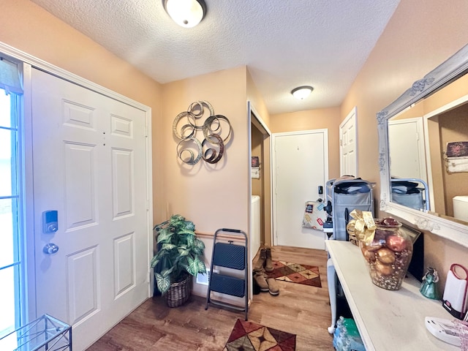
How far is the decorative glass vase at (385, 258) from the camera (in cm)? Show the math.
Edge pixels: (388, 217), (387, 290)
Actual size ≈ 36.7 cm
Size in the image = √((388 - 387)² + (290 - 217)²) = 73 px
Focal length ≈ 190 px
Distance from the camera = focal length × actual size / size in the image = 190 × 36.7 / 73 = 95.5 cm
